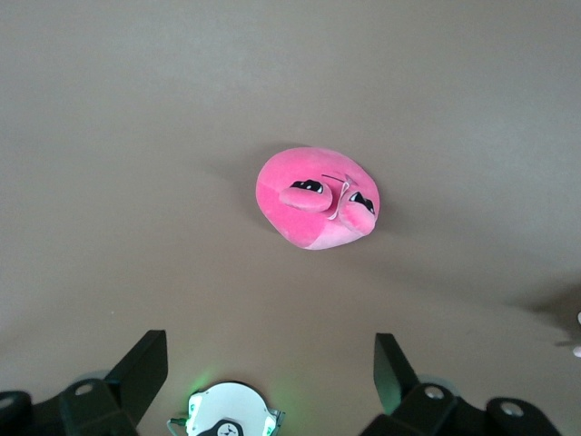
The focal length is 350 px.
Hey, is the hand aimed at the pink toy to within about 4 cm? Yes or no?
no
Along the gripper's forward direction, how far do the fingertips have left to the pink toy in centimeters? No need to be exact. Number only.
26
